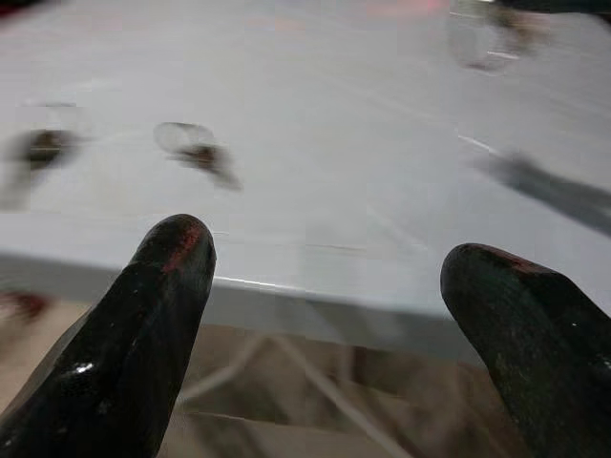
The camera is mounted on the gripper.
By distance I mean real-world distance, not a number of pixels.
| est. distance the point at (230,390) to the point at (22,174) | 29 inches |
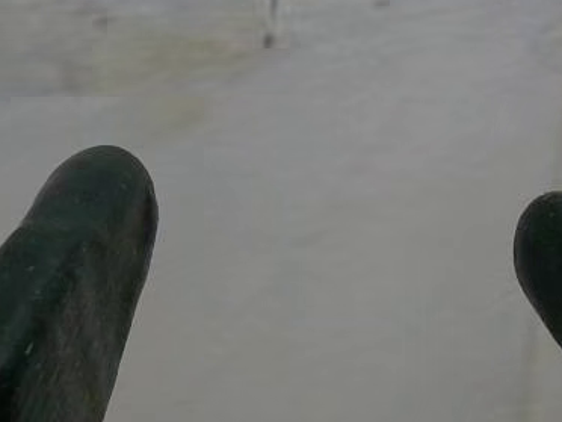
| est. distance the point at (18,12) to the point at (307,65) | 5 inches |
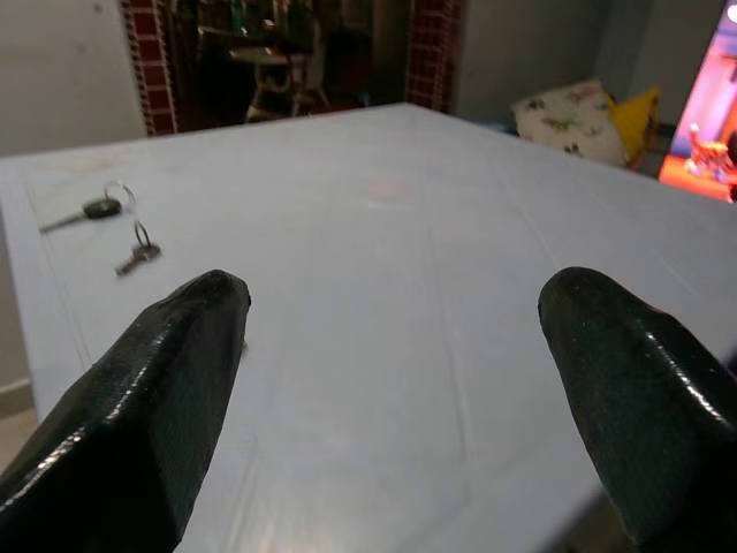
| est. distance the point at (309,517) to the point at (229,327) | 6 inches |
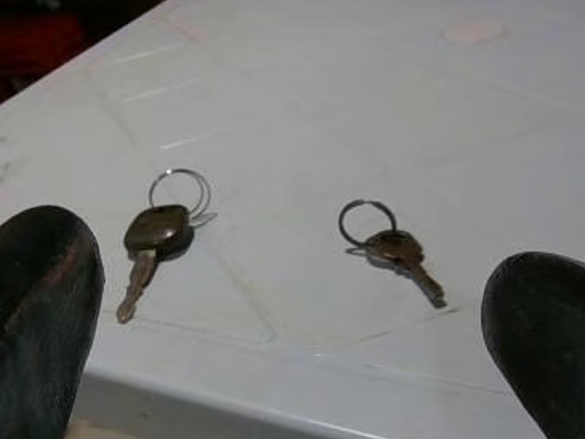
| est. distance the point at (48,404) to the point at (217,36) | 24 inches |
